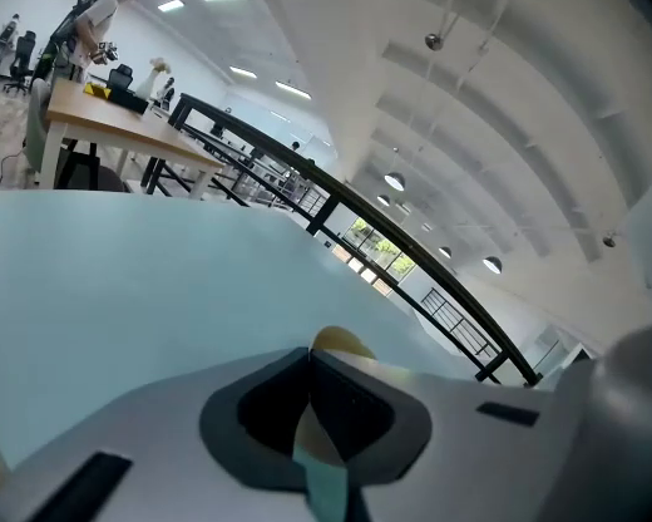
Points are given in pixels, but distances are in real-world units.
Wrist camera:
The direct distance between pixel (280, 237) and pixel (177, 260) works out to 0.328 m.
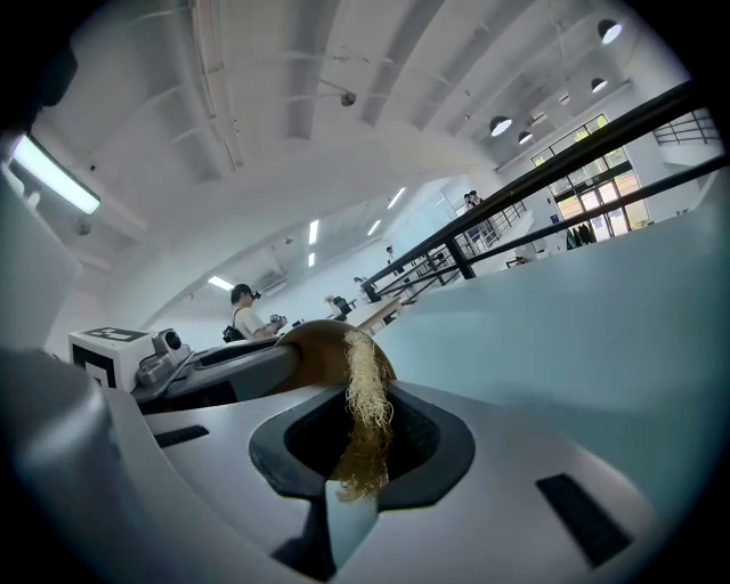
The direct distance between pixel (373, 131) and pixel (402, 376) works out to 4.126 m.
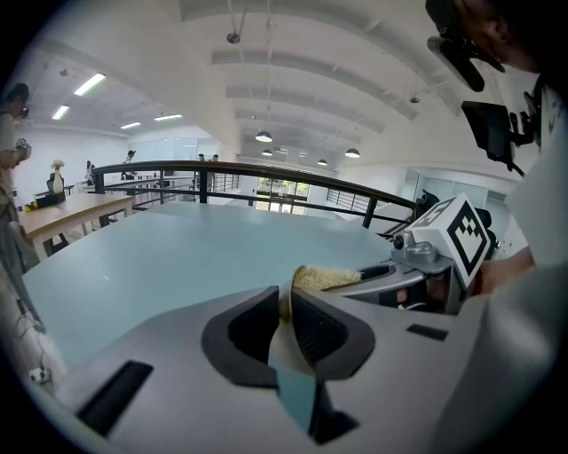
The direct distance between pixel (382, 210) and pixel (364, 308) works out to 3.511 m.
